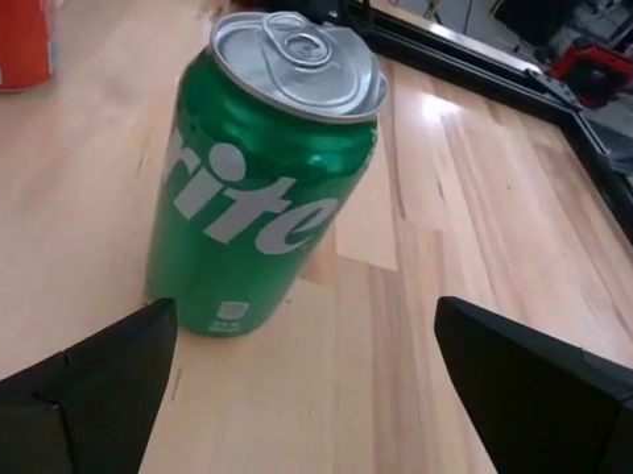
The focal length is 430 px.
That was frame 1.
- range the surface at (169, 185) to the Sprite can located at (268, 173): 42 mm
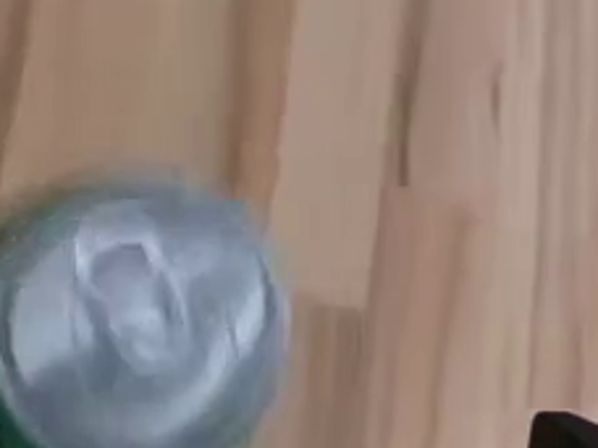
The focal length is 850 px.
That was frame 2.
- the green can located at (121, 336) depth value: 141 mm
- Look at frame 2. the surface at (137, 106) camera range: 291 mm
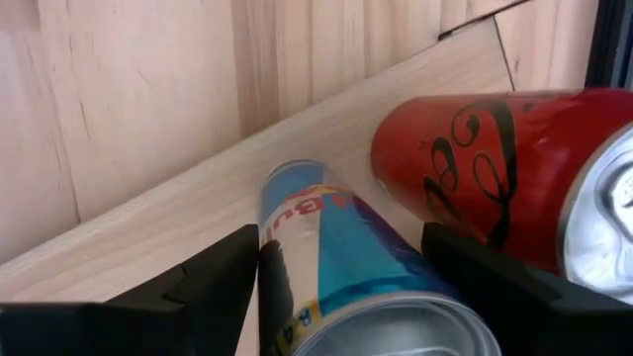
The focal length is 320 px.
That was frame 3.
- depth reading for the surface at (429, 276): 75 mm
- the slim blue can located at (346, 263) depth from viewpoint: 75 mm
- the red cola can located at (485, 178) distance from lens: 96 mm
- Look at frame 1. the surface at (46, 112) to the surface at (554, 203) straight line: 415 mm
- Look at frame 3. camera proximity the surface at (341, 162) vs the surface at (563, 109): the surface at (563, 109)
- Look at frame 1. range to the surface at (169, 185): 137 mm
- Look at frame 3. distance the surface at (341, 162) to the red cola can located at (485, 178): 99 mm
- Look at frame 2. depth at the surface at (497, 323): 332 mm
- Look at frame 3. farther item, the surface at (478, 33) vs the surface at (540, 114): the surface at (478, 33)
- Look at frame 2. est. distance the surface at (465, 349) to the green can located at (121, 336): 205 mm
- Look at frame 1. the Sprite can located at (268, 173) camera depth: 115 mm
